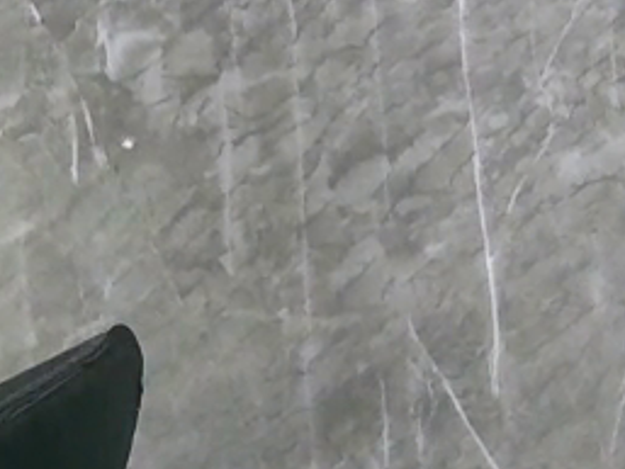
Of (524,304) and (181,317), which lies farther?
(524,304)

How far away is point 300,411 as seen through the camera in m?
0.36

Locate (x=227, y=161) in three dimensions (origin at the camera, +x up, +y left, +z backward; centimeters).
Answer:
(2.7, 3.1, -36.7)

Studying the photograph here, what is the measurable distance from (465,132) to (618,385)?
129 mm

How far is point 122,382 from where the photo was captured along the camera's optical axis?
0.15 metres

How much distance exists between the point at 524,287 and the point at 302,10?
0.14 metres

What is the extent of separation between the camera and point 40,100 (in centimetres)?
35.2

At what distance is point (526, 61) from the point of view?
1.339 feet

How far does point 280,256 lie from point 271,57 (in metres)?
0.08

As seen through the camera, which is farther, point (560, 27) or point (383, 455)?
point (560, 27)

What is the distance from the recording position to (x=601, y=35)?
1.380 ft

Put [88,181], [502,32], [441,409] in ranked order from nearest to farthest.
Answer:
[88,181], [441,409], [502,32]

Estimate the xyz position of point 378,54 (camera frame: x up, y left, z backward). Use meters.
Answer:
(0.073, -0.027, -0.389)

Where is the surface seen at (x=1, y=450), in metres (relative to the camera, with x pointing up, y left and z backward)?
(-0.024, 0.034, -0.110)

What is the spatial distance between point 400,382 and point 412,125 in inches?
4.12

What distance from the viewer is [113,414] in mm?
143

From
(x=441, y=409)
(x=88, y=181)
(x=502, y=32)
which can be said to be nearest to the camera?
(x=88, y=181)

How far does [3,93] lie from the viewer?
34.9 centimetres

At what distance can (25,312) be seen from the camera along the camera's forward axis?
1.124 ft

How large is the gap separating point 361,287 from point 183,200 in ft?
0.25

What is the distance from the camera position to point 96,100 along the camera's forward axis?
14.06 inches

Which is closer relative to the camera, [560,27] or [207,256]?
[207,256]

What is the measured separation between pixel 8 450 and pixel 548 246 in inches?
12.60
